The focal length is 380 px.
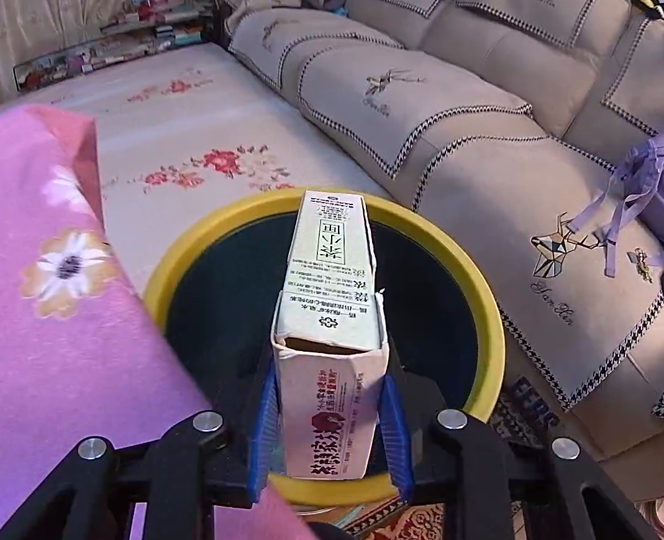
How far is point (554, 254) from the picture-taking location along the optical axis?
25.36 inches

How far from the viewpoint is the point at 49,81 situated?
1.580m

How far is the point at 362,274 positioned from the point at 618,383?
693mm

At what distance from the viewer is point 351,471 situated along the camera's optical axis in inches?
4.87

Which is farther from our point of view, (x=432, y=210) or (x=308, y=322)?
(x=432, y=210)

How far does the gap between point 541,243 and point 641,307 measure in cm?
24.6

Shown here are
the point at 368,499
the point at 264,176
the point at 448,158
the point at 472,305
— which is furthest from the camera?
the point at 264,176

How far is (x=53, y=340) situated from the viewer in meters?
0.151

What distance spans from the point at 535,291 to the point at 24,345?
2.503ft

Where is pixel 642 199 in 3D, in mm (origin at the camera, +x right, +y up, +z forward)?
(697, 150, 635)

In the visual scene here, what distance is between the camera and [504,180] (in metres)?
0.745

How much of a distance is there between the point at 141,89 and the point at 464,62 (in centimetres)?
142.9

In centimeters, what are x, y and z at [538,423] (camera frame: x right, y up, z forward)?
(49.2, -36.9, 76.4)

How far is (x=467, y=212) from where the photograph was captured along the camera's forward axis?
78.7 cm

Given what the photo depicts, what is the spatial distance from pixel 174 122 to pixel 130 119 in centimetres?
21.5

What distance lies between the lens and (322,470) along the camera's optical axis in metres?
0.123

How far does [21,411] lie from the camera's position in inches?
4.89

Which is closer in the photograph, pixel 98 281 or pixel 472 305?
pixel 98 281

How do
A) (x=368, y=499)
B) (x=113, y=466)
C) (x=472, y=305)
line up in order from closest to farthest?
(x=113, y=466) < (x=368, y=499) < (x=472, y=305)

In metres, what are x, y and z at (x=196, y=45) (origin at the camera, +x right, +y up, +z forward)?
(-0.821, 1.366, 1.931)

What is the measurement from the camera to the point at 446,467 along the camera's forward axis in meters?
0.066

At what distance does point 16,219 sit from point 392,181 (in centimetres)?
90.0
